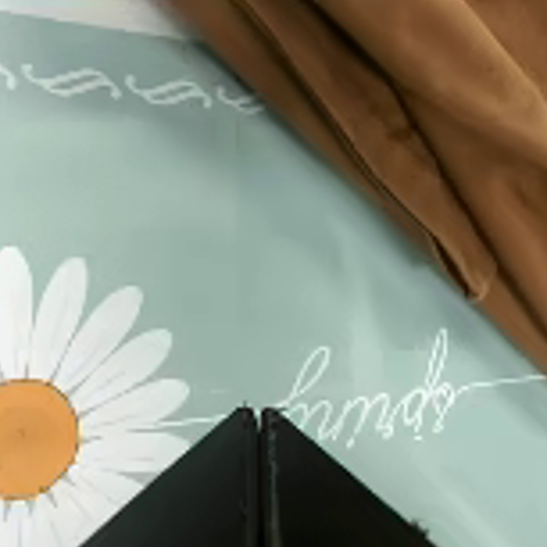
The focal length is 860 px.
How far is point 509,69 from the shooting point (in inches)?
12.70

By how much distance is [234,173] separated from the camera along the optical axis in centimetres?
31.2

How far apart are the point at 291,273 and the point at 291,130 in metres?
0.054

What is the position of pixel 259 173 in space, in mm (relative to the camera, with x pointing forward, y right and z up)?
(318, -5, 37)

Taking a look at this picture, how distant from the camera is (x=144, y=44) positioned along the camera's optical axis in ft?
0.959

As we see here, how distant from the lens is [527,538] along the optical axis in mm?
396

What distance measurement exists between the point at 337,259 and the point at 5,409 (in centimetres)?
13.9

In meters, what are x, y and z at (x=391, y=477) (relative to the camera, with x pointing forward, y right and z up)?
(0.351, 0.049, -0.084)

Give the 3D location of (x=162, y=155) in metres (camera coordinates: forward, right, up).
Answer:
(0.296, -0.038, 0.040)

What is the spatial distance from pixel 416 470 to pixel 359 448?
3.3cm

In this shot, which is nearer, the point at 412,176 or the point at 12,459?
the point at 12,459

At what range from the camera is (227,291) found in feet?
1.014

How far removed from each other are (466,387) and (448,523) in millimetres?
59

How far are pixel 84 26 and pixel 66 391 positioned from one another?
118 mm

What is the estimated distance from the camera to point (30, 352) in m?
0.268

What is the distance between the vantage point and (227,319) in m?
0.309

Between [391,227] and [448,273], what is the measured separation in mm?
33

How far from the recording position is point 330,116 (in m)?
0.322

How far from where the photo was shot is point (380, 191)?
343 mm

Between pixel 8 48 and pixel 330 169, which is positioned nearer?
pixel 8 48
